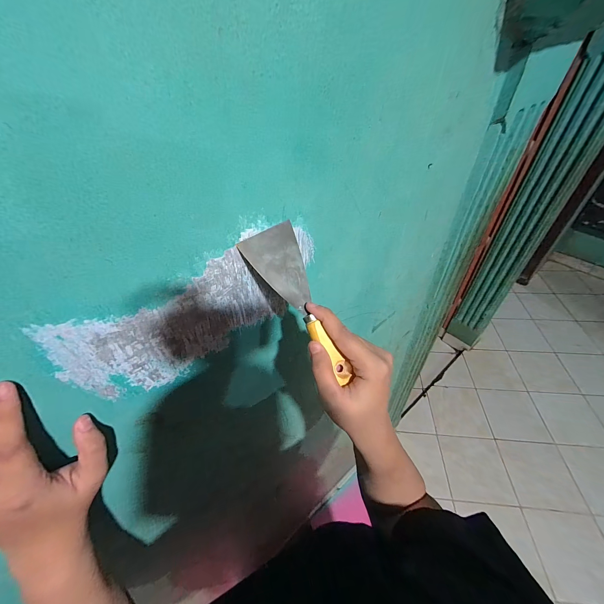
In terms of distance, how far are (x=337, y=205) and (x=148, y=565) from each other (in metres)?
0.63

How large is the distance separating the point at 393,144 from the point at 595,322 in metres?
2.48

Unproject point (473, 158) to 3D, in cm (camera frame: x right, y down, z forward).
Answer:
(27.7, -23.2, 43.8)

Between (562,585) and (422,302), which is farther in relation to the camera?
(562,585)

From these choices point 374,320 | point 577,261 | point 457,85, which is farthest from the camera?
point 577,261

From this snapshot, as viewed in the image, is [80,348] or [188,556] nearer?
[80,348]

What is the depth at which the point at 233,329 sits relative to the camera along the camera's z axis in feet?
0.97

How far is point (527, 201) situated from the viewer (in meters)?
1.23

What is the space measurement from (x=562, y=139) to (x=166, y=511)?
168.2 centimetres

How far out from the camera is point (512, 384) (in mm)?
1556

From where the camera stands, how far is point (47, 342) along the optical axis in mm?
181

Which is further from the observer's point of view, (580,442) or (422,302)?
(580,442)

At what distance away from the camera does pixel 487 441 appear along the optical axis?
53.51 inches

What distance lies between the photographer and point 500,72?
362 millimetres

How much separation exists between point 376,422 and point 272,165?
24.6 centimetres

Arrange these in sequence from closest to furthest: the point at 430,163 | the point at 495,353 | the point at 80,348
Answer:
the point at 80,348 → the point at 430,163 → the point at 495,353

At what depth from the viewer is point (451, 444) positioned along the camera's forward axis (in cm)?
137.0

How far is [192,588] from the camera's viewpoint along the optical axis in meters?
0.49

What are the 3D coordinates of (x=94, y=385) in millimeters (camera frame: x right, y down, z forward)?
(-169, 67, 219)

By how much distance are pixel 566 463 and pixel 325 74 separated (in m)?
1.80

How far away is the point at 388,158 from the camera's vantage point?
1.027 feet

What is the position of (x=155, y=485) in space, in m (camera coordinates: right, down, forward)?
(-0.258, 0.324, 0.477)

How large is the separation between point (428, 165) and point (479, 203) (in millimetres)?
237
